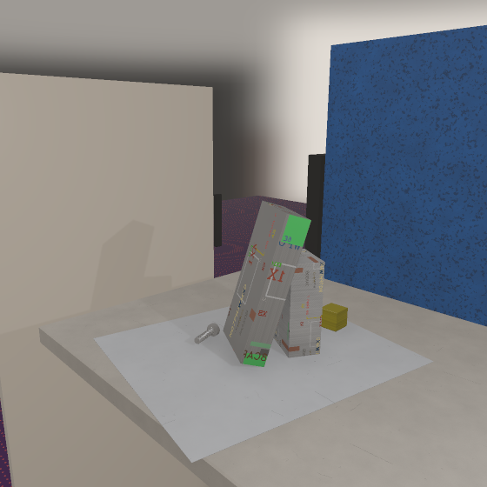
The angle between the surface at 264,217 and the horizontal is 73°.
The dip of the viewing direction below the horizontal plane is 14°.
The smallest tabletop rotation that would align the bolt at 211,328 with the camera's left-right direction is 61°.
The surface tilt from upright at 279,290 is 0°.
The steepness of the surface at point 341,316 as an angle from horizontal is 89°.
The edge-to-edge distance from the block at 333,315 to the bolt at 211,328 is 6 inches.
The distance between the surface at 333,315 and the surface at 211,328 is 7 inches.
